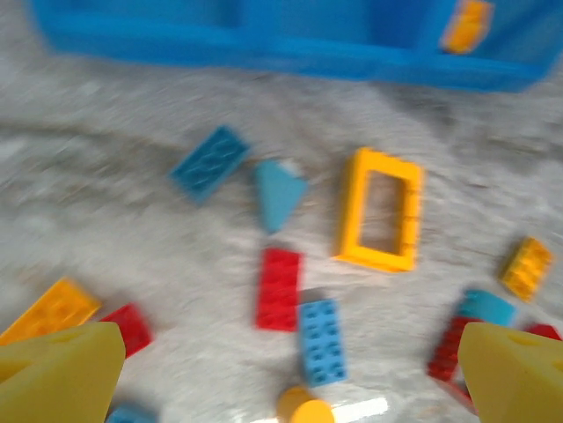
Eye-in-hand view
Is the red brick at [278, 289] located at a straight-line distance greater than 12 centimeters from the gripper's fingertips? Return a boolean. True
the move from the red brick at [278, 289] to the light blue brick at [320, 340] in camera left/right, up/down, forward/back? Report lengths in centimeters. Right: 3.3 centimeters, down: 4.1 centimeters, back: 0.0 centimeters.
